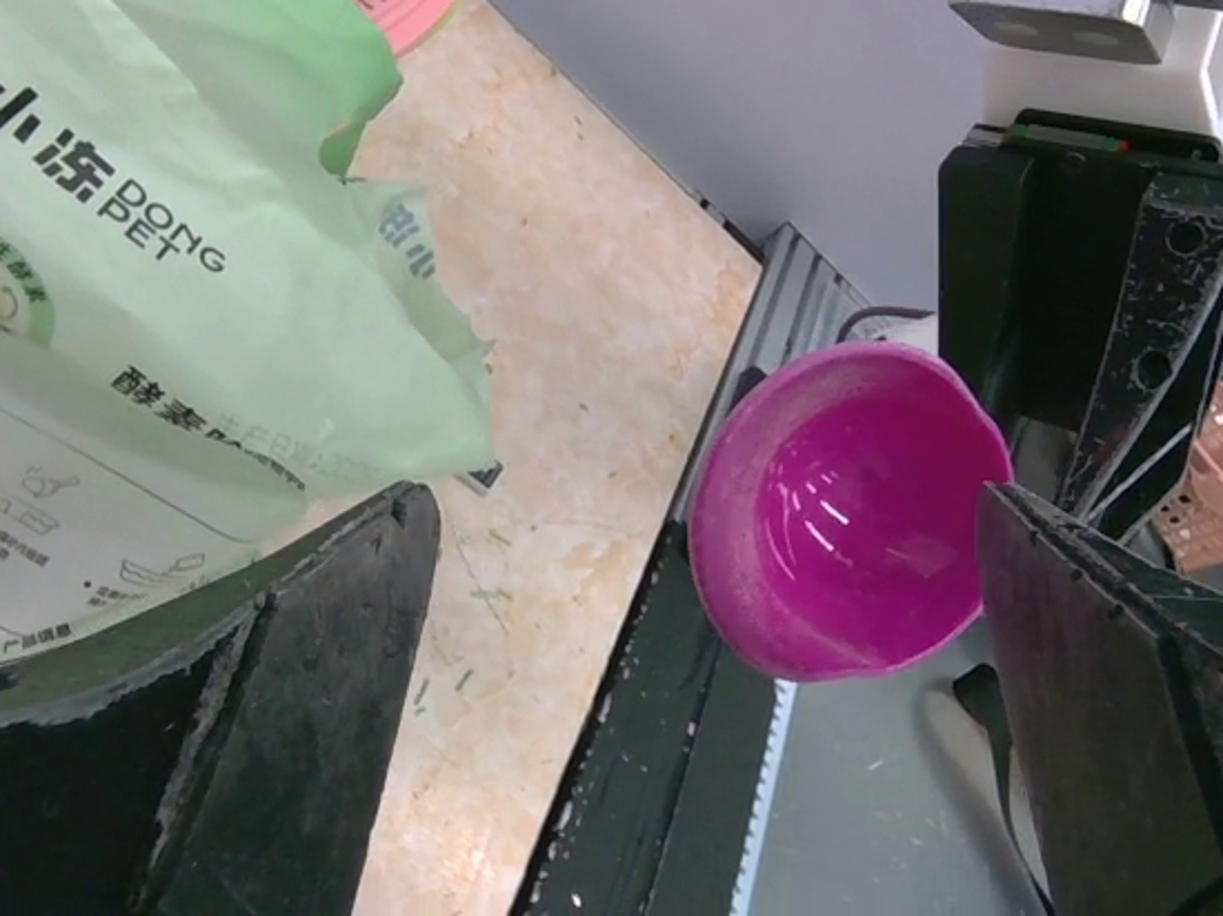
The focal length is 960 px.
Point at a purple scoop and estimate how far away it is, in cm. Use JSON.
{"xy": [861, 450], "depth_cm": 19.8}
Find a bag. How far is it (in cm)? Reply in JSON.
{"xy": [114, 343], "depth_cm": 25.1}
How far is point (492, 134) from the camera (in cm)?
70.9
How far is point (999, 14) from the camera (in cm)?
21.2
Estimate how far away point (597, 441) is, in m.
0.634
